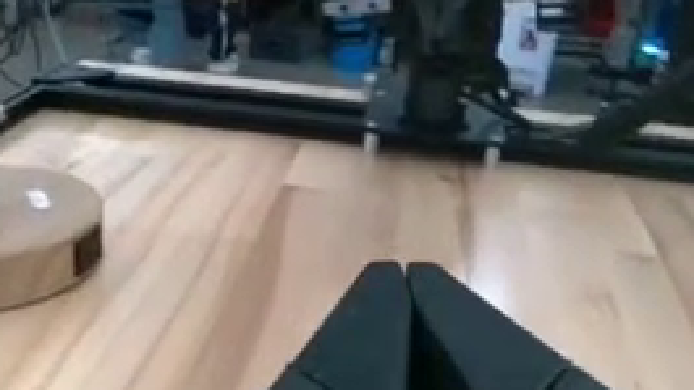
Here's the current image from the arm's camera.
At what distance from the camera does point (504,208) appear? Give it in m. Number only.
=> 0.647
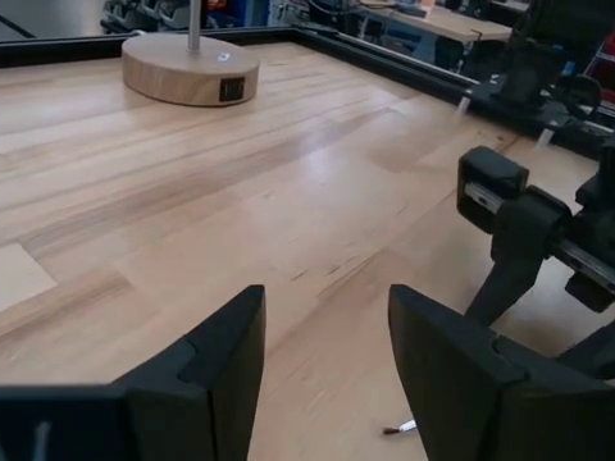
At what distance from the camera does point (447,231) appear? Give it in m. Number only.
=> 0.305
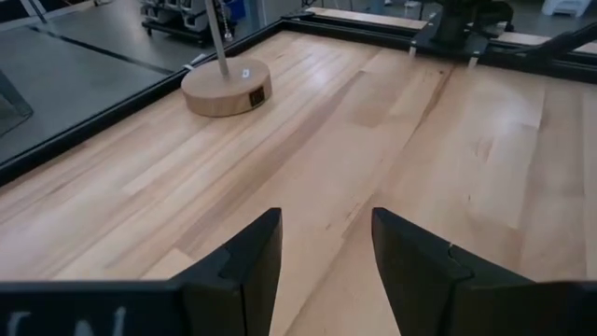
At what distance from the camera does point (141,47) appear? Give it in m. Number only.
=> 3.070
